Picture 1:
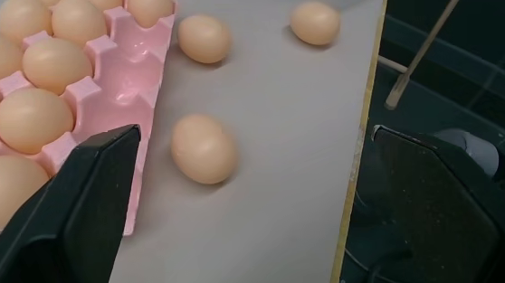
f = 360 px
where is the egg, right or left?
left
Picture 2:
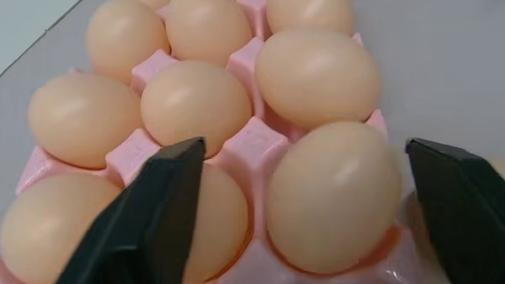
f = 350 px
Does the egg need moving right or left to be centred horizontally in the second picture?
right
